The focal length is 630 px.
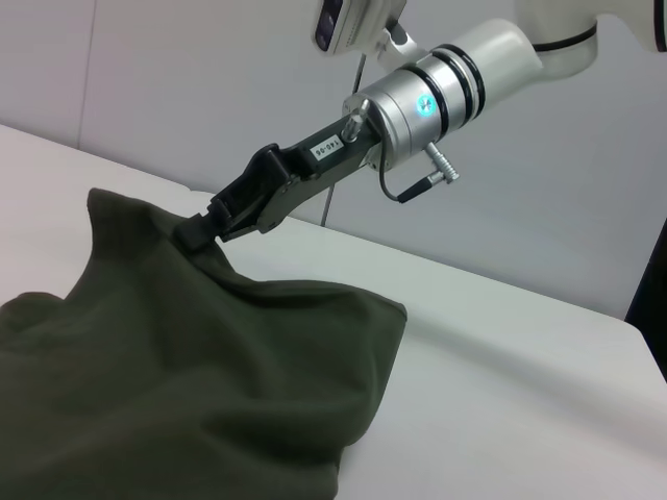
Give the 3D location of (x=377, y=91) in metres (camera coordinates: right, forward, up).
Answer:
(0.036, 0.447, 0.115)

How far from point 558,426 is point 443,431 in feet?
0.352

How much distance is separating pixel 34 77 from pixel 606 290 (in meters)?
0.824

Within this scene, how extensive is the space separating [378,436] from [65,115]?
2.400ft

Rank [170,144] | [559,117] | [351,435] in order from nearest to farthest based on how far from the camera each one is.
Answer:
1. [351,435]
2. [559,117]
3. [170,144]

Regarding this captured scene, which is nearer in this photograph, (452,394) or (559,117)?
(452,394)

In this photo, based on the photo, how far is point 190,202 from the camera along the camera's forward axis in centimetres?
81.2

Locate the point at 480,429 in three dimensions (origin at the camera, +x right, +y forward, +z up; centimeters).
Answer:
(10.7, 44.1, -12.1)

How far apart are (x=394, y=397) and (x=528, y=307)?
330mm

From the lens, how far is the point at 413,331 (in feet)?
1.896

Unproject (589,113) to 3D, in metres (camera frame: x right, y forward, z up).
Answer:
(0.302, 0.736, 0.163)

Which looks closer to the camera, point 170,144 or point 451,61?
point 451,61

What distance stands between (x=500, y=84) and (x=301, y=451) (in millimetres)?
297

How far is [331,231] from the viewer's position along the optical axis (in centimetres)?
83.5

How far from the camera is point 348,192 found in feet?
2.727

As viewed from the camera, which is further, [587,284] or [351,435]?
[587,284]

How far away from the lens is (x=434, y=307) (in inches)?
25.67

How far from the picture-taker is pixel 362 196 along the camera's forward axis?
82.9 cm

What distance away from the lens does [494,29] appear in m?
0.468

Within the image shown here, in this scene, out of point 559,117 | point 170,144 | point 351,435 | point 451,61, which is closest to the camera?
point 351,435

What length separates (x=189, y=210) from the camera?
0.776 m

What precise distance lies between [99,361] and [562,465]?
30.6 cm

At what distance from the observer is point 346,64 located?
79.3 cm
